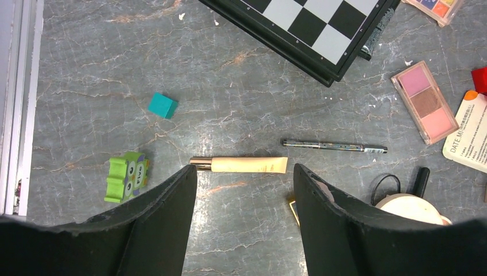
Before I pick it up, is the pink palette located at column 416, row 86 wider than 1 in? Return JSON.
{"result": true}

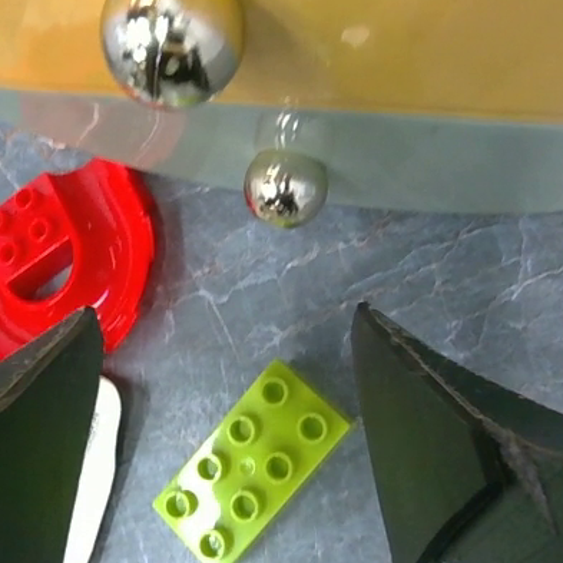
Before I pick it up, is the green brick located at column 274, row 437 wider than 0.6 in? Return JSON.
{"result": true}

